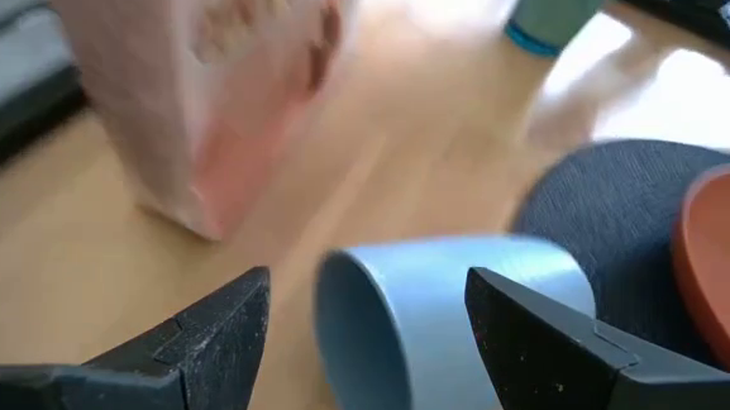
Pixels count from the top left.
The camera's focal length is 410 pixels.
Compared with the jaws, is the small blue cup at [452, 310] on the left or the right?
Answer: right
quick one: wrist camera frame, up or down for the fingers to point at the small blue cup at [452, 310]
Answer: down
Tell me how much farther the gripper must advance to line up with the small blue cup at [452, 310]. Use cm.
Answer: 1.9 cm
